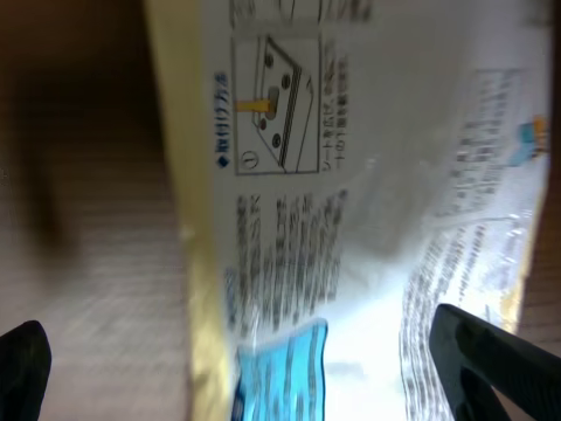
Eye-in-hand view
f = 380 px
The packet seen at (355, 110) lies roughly 8.7 cm from the fingertips.
